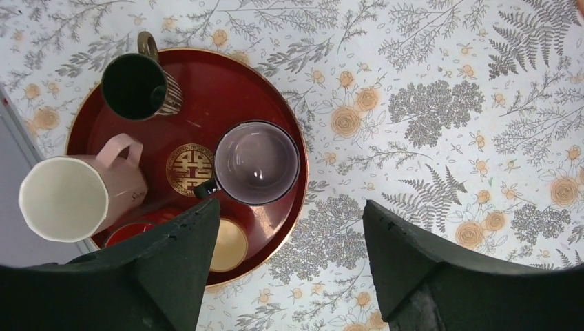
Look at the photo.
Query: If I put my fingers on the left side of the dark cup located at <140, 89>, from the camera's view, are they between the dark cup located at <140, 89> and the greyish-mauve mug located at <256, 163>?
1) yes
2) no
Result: 2
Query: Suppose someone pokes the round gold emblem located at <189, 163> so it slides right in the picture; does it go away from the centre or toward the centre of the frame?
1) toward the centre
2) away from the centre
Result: 1
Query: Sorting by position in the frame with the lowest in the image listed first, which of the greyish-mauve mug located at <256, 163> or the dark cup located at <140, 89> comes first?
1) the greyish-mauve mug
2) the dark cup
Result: 1
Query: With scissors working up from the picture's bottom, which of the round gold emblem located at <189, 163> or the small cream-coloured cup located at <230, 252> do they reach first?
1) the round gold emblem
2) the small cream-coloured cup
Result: 2
